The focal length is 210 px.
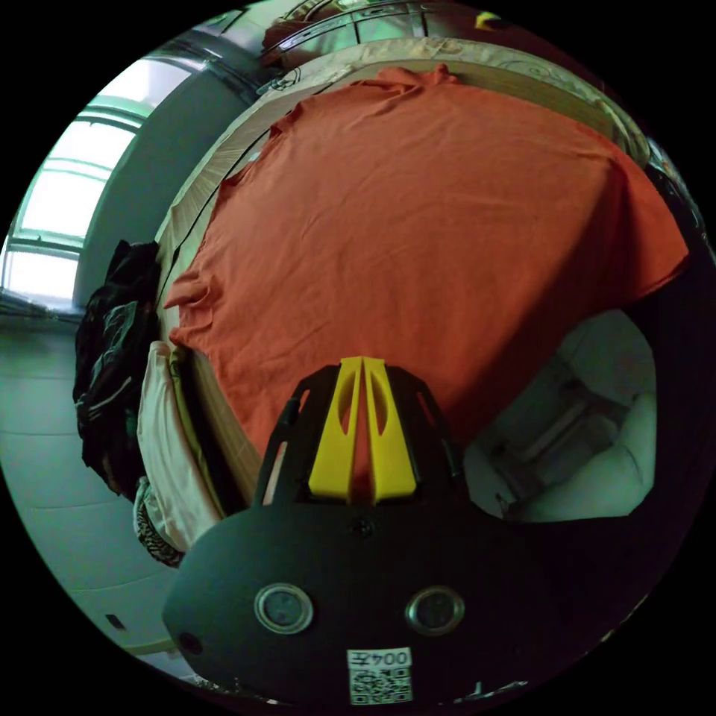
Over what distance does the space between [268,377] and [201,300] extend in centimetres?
27.0

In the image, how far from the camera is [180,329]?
0.384 m

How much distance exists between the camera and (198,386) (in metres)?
0.408

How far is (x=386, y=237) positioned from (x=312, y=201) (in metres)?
0.171

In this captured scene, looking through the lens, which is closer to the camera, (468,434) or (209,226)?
(468,434)

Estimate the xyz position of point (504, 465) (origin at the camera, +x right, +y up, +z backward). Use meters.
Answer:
(0.567, -0.401, -0.668)

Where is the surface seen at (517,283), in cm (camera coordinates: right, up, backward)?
(15.0, 7.8, -16.1)

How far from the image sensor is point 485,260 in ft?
0.576

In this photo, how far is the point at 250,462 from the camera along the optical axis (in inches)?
12.19

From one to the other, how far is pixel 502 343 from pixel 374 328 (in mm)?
131

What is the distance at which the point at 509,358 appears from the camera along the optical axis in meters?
0.174

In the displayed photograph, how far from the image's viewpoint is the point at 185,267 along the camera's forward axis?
20.02 inches

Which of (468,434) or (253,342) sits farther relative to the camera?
(253,342)

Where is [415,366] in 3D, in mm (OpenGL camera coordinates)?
(53, -2, -204)

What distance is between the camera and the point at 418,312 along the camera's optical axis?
206 mm

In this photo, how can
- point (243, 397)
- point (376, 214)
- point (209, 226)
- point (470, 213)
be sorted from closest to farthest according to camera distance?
1. point (470, 213)
2. point (376, 214)
3. point (243, 397)
4. point (209, 226)

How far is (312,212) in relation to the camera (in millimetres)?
277

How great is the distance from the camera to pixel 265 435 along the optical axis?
0.267 m

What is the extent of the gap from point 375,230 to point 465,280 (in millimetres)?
128

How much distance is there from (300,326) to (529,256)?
0.281 metres

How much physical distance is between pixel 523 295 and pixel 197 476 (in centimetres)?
55.6

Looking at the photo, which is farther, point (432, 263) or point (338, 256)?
point (338, 256)

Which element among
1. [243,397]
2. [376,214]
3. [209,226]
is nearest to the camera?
[376,214]
